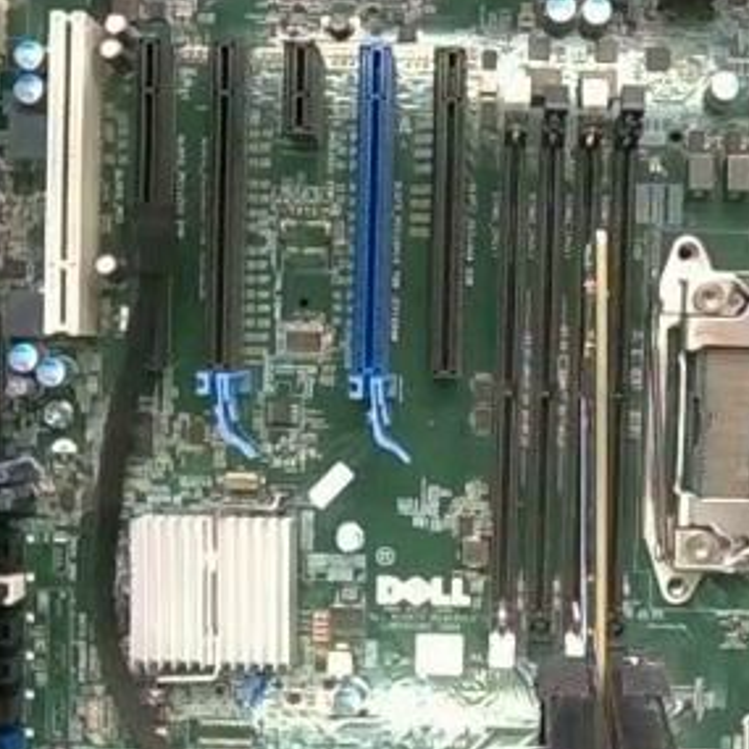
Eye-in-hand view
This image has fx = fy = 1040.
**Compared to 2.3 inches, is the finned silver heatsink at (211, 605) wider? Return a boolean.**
False

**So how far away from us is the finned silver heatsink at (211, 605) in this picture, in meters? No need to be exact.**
0.28

